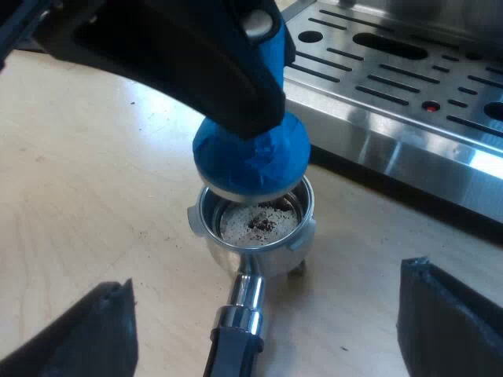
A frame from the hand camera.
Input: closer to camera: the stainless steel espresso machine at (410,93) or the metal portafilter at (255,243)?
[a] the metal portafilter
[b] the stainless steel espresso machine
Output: [a]
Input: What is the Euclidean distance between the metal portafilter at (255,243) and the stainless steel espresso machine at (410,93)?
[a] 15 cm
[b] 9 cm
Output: [a]
